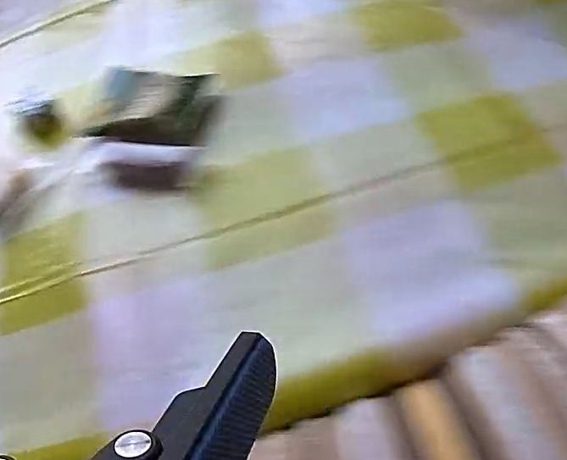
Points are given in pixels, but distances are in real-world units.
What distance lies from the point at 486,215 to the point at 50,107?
251 mm

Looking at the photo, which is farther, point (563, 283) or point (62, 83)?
point (62, 83)

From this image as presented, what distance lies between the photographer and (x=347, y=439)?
0.157m

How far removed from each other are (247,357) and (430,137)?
0.168 metres

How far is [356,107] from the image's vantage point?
25.8 cm

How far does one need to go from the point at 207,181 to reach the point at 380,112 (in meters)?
0.092

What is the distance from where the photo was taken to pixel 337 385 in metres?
0.179

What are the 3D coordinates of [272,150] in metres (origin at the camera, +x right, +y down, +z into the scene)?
(-0.006, -0.038, 0.249)

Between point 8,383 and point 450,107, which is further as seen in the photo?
point 450,107

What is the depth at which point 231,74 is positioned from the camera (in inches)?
11.48

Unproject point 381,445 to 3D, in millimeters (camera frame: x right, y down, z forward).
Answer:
(27, 66, 148)

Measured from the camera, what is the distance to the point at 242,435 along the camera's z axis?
0.098m

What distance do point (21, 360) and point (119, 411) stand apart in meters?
0.058

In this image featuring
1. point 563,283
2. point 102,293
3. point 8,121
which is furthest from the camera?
point 8,121

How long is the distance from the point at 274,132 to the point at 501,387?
16.3 cm

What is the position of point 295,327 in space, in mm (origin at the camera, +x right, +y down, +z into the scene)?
(4, 36, 194)

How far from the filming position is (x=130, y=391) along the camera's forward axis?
0.622 ft

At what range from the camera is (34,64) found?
1.122 feet

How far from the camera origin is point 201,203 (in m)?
0.237

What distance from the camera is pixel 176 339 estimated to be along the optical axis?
0.653 ft

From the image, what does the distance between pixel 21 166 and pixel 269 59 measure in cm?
15.5

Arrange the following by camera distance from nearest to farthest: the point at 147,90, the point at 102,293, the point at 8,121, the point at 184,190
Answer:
the point at 102,293
the point at 184,190
the point at 147,90
the point at 8,121

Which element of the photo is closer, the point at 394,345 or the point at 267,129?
the point at 394,345
